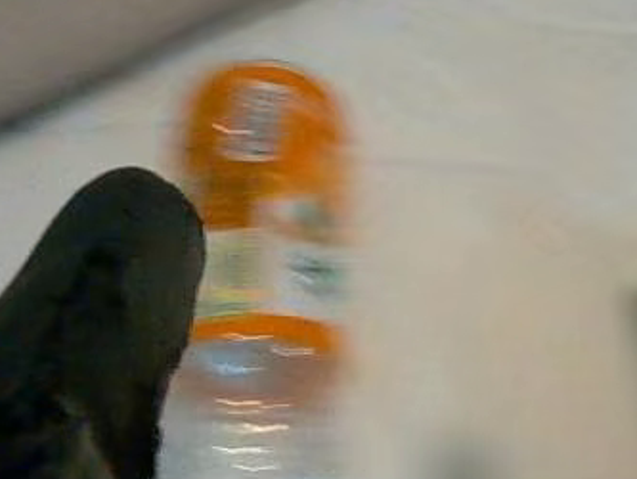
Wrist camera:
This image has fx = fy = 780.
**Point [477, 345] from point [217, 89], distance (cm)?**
11 cm

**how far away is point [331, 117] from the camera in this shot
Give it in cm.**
26 cm

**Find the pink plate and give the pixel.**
I don't see the pink plate anywhere in the frame.

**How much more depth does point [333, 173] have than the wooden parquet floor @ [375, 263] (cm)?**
I can't spot any wooden parquet floor.

